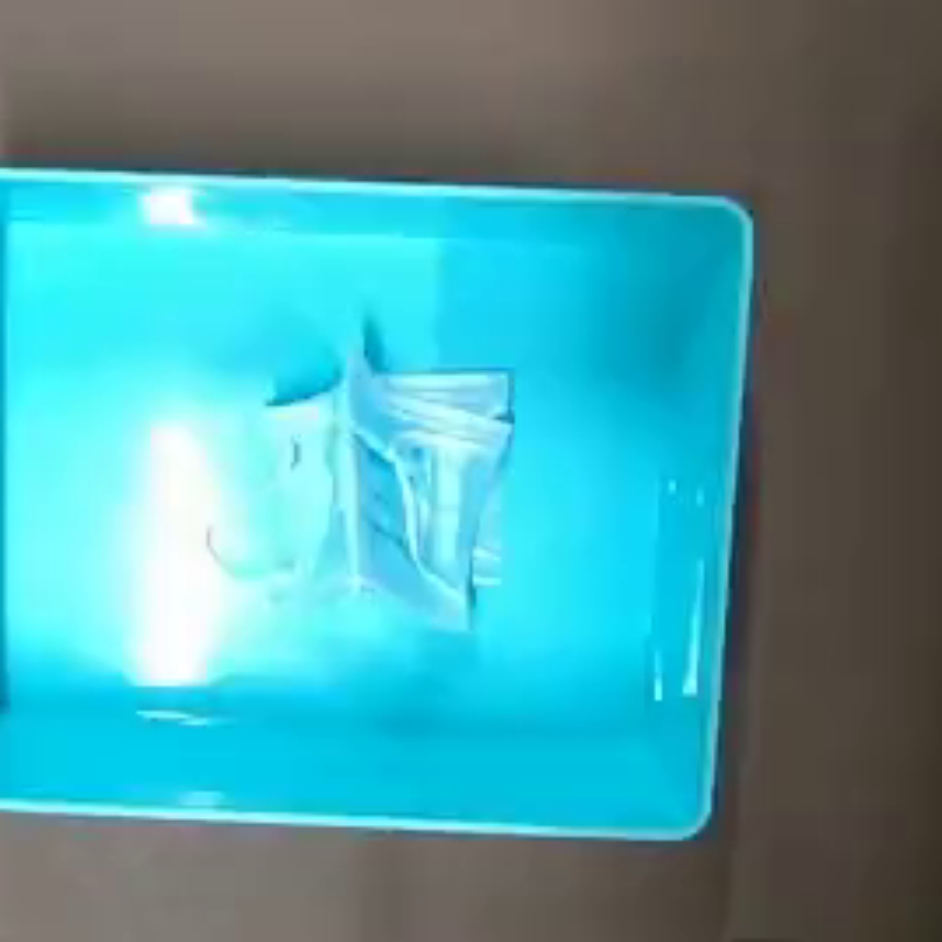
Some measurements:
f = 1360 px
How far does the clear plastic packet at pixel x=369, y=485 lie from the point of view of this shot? 0.578m
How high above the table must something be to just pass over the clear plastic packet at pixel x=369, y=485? 0.027m
